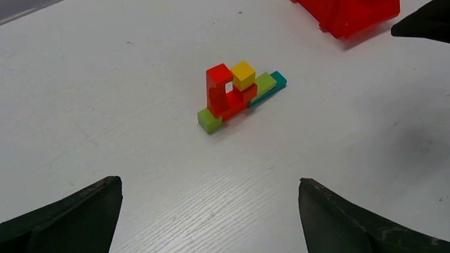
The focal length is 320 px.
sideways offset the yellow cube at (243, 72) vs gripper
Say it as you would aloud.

Right: three centimetres.

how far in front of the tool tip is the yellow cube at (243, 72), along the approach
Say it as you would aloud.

Twenty-six centimetres.

